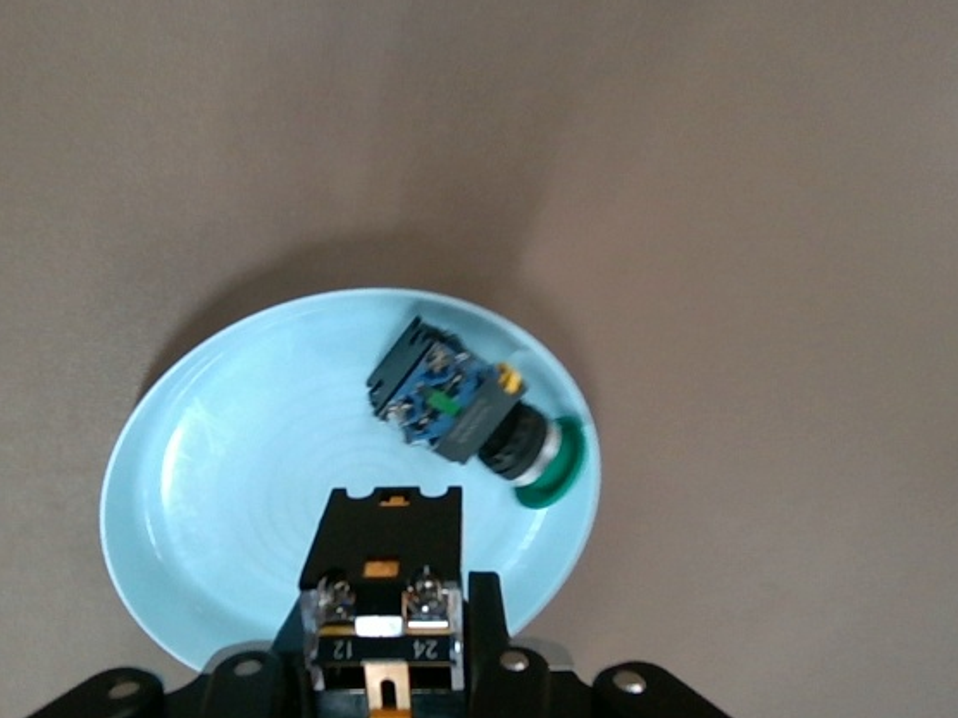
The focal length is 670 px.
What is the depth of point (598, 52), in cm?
22.3
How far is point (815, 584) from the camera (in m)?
0.357
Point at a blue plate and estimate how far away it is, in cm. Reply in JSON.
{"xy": [230, 455], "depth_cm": 24.7}
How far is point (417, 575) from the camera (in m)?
0.120
